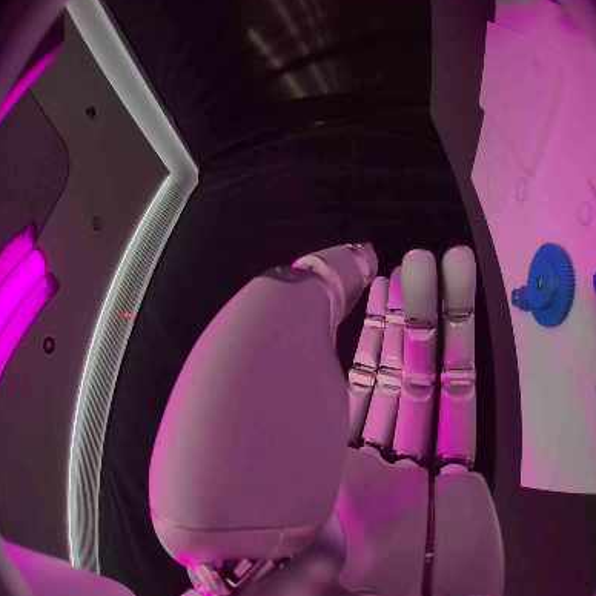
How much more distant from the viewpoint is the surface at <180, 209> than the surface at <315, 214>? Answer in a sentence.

The gap is 562 mm.

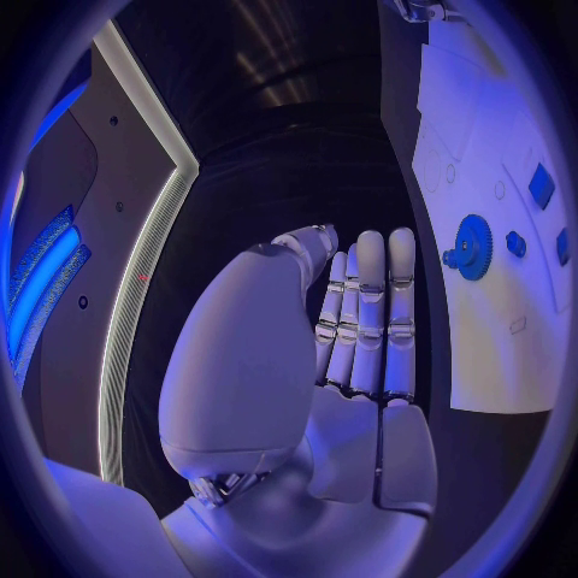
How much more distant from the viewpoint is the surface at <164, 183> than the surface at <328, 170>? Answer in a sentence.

The gap is 259 mm.

